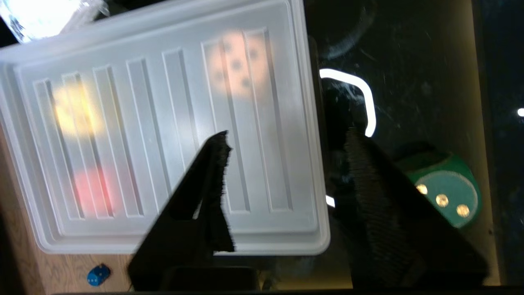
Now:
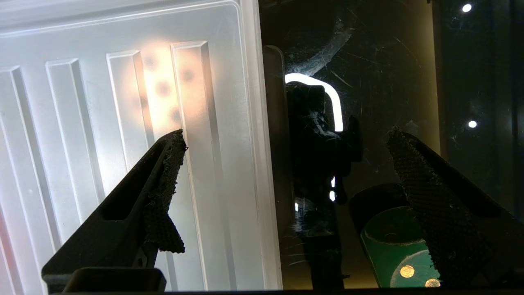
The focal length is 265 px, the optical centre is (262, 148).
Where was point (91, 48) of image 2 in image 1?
[189, 40]
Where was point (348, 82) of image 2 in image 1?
[372, 55]
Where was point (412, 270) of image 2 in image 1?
[425, 188]
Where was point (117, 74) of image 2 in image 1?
[206, 56]
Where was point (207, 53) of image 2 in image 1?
[268, 37]
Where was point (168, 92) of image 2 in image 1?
[241, 66]
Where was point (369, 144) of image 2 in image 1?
[391, 104]
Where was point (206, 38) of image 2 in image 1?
[266, 25]
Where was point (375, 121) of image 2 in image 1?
[395, 85]
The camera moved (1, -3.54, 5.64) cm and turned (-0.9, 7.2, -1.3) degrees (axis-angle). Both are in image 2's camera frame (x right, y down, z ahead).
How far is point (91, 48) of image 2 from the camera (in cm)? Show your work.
In image 1: (189, 40)
Lens distortion: small
Corrected for the turn = (189, 40) rotated by (0.9, -7.2, 1.3) degrees = (154, 28)
Shift in x = 154 - 91 = 63 px
Pixels from centre = 154 - 262 = -108 px
Depth = (focal length · move right - pixels from centre · move ahead) / shift = (265 · 1 - (-108) · 5.64) / 63 = (265 - (-609.12)) / 63 = 874.12 / 63 = 13.9 cm
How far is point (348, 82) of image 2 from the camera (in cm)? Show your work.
In image 1: (372, 55)
Lens distortion: small
Corrected for the turn = (372, 55) rotated by (0.9, -7.2, 1.3) degrees = (337, 56)
Shift in y = 56 - 82 = -26 px
Pixels from centre = 56 - 148 = -92 px
Depth = (focal length · move down - pixels from centre · move ahead) / shift = (265 · (-3.54) - (-92) · 5.64) / (-26) = (-938.1 - (-518.88)) / (-26) = -419.22 / (-26) = 16.1 cm
